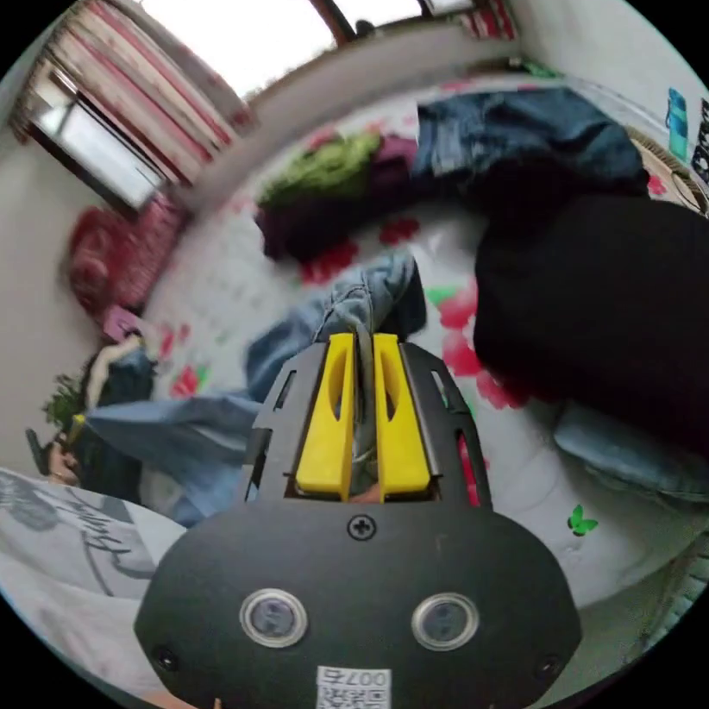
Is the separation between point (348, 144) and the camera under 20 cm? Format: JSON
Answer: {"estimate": false}
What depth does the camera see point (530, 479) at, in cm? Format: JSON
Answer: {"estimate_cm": 18.8}
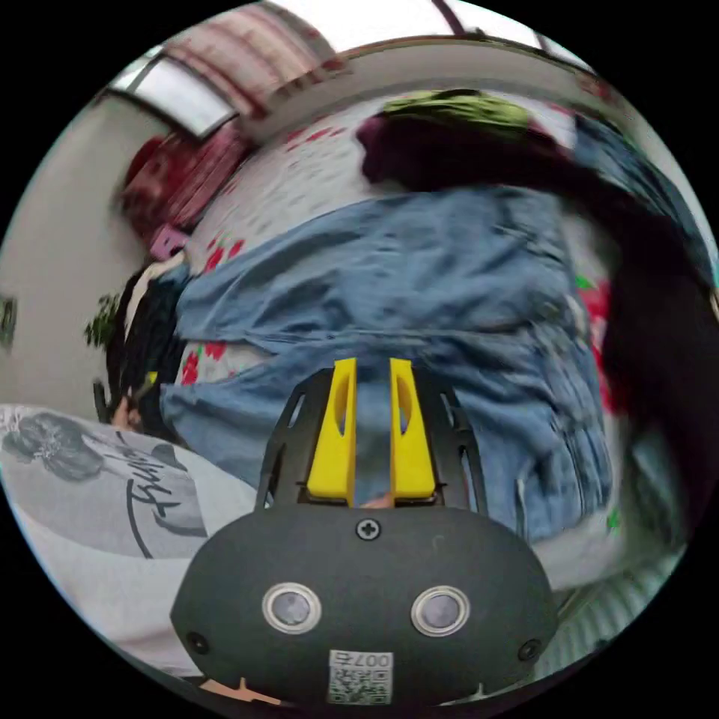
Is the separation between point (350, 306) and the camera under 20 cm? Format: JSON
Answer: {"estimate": false}
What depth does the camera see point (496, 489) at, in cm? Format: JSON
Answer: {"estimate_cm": 17.8}
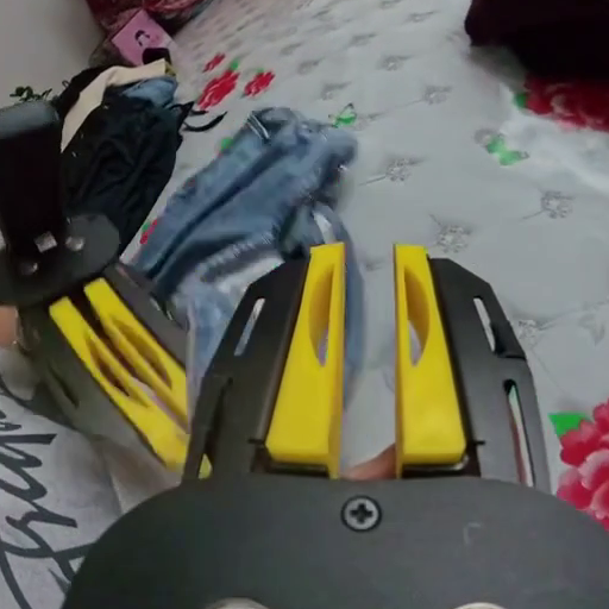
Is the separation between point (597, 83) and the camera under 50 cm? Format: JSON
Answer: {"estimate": true}
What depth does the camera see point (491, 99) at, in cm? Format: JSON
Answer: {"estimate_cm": 30.8}
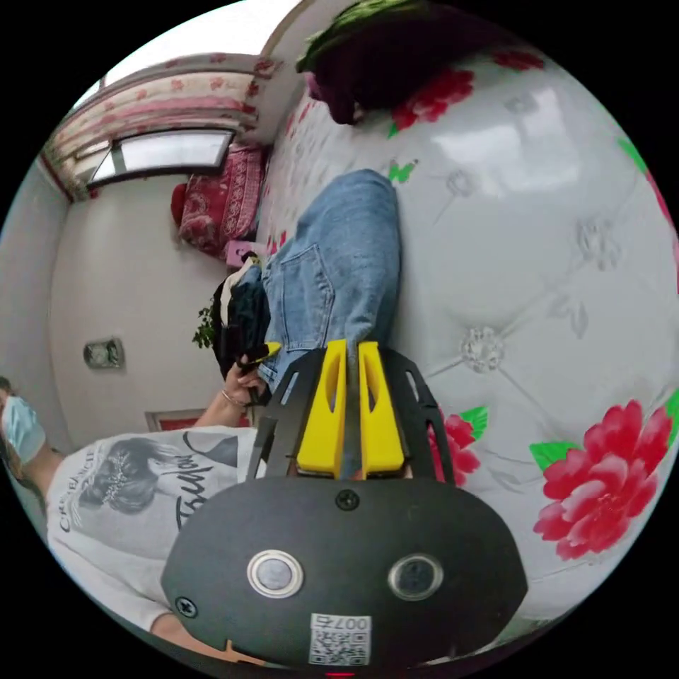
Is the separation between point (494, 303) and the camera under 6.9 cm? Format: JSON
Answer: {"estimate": false}
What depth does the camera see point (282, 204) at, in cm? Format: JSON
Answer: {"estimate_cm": 61.3}
